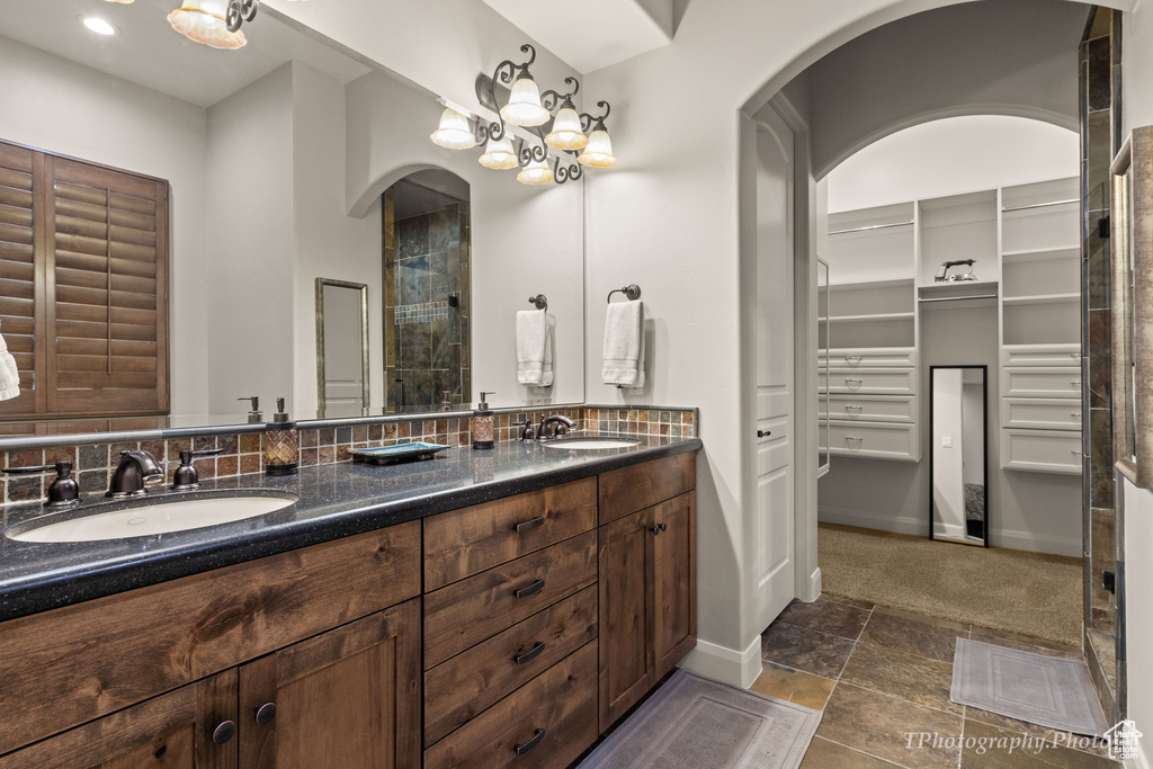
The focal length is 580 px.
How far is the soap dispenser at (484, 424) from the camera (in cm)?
204.7
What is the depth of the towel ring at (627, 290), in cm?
244.9
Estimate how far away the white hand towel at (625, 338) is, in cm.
239.6
